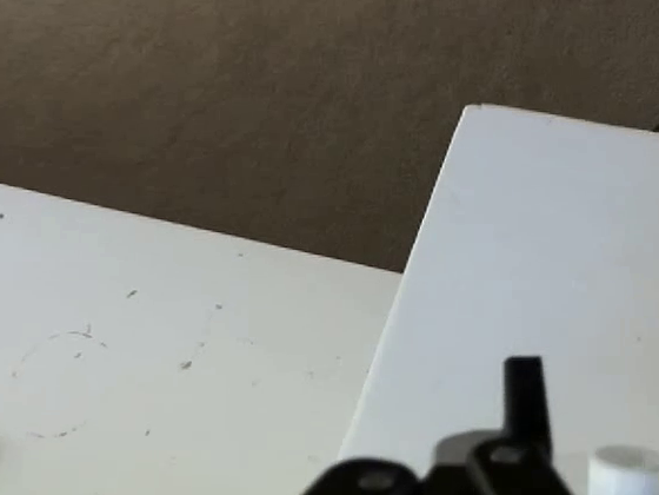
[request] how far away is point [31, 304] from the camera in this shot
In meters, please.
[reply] About 0.655 meters.
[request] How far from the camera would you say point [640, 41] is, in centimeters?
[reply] About 161.4 centimeters.
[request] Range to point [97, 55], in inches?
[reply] About 77.9 inches.
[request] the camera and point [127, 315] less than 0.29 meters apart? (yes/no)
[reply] No.
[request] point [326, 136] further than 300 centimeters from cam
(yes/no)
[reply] No.
